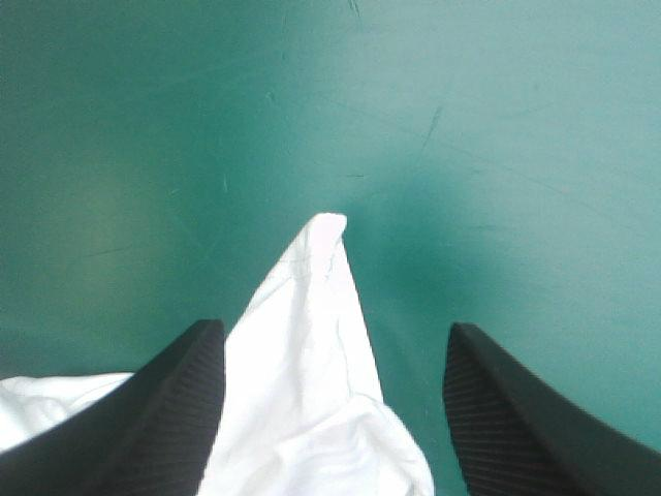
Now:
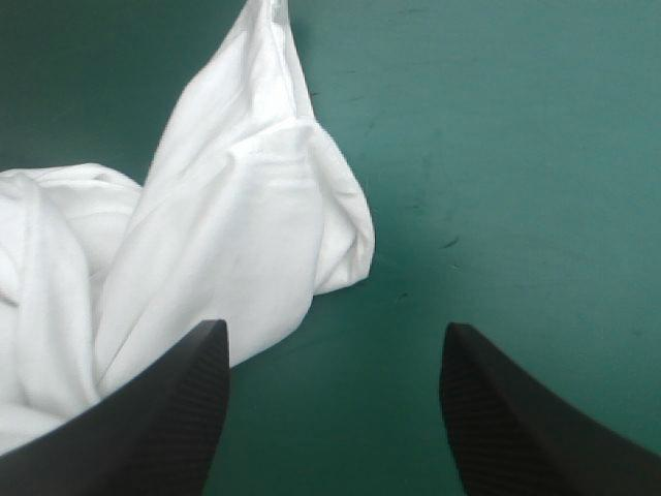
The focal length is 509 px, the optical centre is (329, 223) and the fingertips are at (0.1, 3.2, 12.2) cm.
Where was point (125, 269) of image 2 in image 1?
out of view
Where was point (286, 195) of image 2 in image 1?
[338, 477]
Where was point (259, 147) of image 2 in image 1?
[308, 444]
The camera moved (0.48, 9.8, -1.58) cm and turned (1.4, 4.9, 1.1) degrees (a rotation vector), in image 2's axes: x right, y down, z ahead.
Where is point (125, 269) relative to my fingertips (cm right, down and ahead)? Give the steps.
Same point in image 1: out of view, so can't triangulate
Depth ~ 18.7 cm
Right of the camera = (x - centre x) * depth / focal length = (125 - 329) * 18.7 / 509 = -7.5 cm
Down from the camera = (y - centre y) * depth / focal length = (269 - 223) * 18.7 / 509 = 1.7 cm
From the fingertips = (right, down, depth) - fingertips = (-7.5, 1.7, 18.7) - (0.1, 3.2, 12.2) = (-7.6, -1.5, 6.5) cm
Between the fingers? no
